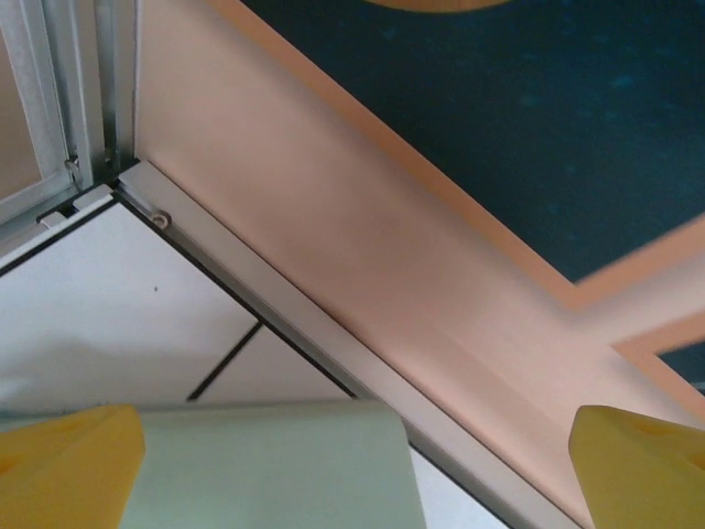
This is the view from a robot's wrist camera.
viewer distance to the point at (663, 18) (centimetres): 11
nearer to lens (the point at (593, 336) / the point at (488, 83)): point at (488, 83)
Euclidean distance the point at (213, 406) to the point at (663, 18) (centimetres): 21
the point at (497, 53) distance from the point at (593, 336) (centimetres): 12
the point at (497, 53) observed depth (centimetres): 13
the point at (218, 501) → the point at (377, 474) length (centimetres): 6
